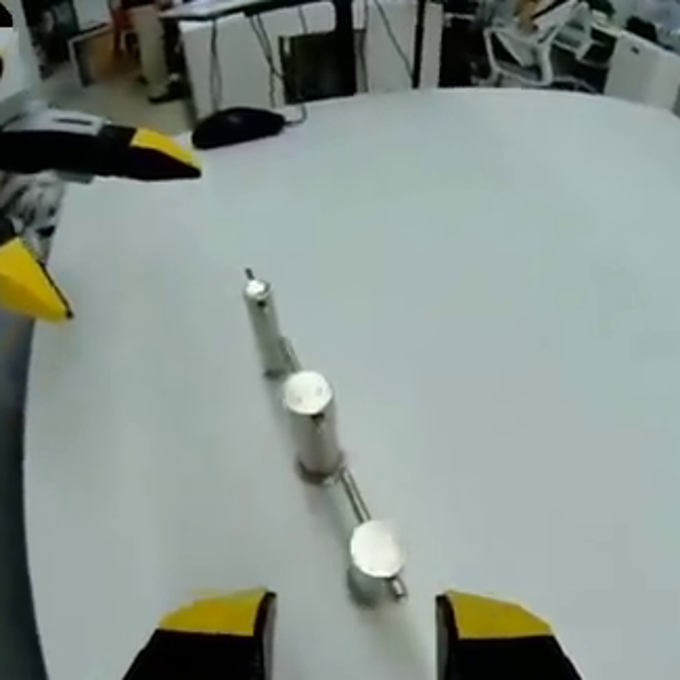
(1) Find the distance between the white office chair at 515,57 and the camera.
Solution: about 61 inches
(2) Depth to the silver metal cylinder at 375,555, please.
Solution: about 5 inches
